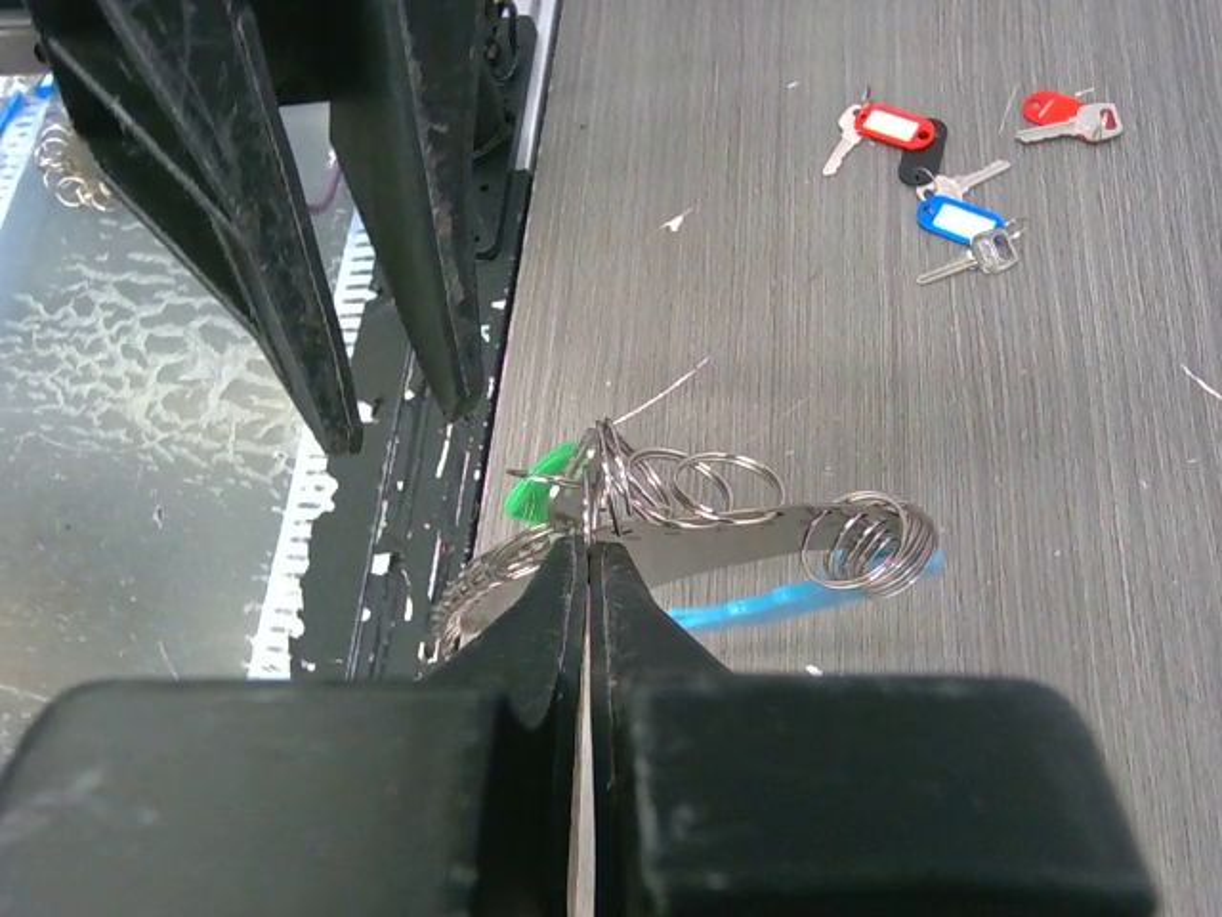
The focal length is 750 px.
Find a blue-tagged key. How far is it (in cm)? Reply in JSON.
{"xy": [948, 218], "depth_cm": 42.1}
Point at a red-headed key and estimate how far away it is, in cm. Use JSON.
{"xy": [888, 125], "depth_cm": 44.6}
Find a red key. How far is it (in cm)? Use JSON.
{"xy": [1045, 106], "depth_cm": 43.1}
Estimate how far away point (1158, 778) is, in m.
0.325
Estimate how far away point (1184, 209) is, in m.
0.397
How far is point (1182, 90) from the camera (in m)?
0.417
